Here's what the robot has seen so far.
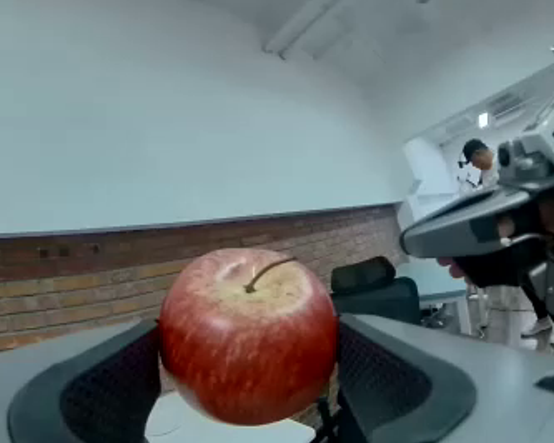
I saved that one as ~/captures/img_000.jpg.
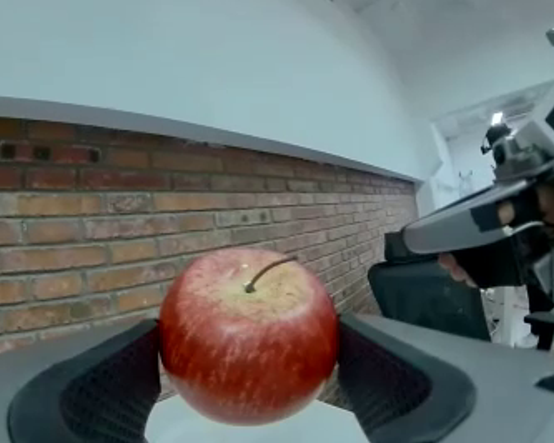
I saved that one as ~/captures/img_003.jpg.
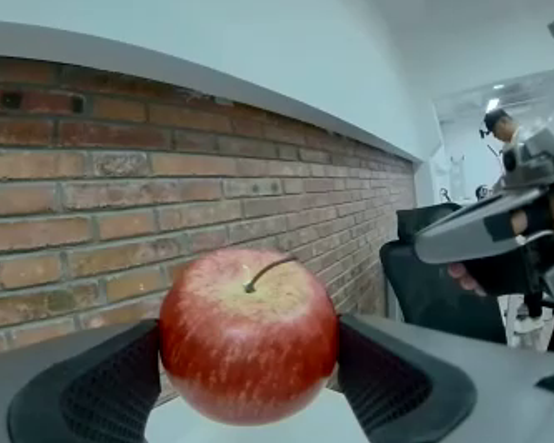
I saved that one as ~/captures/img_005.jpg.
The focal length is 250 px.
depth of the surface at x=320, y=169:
979mm
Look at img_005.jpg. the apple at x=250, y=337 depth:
73mm
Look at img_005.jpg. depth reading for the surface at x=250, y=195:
674mm
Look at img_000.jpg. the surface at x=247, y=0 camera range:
1600mm
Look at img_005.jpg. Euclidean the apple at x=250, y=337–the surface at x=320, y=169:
956mm
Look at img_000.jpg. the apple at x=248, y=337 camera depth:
74mm
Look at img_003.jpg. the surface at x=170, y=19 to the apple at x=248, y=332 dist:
749mm
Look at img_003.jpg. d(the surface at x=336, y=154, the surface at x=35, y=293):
1090mm
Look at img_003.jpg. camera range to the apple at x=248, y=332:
74mm
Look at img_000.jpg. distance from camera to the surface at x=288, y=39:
1718mm
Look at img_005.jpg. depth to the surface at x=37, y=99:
285mm
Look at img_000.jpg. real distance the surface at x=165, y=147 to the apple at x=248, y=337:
1059mm
